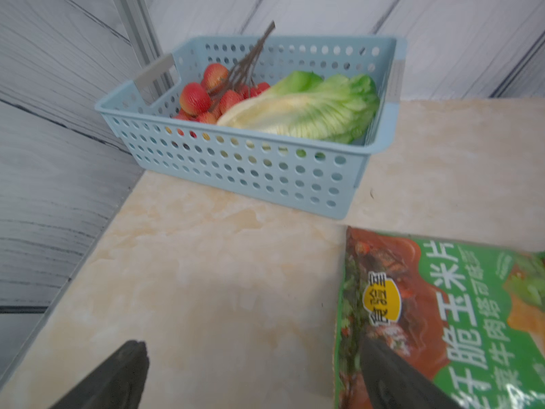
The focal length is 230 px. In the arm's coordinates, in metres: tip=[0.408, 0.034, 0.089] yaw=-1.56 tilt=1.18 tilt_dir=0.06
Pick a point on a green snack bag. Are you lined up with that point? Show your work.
Green snack bag: pixel (464, 305)
Going straight down, the gripper lands at: (258, 376)
Error right in the image ~ 0.121 m
Error up in the image ~ 0.025 m
Image right, in the arm's axes = (cos(yaw), sin(yaw)) = (cos(-1.56), sin(-1.56)) = (0.011, -1.000)
Image up, in the arm's axes = (-sin(yaw), cos(yaw)) = (1.000, 0.011)
Move = error right * image right + error up * image up = 0.121 * (0.011, -1.000) + 0.025 * (1.000, 0.011) = (0.026, -0.121) m
New position = tip + move = (0.408, 0.034) + (0.026, -0.121) = (0.434, -0.087) m
Length of the move = sqrt(0.026**2 + (-0.121)**2) = 0.124 m
Lined up (within 0.02 m)? 0.124 >= 0.02, so no
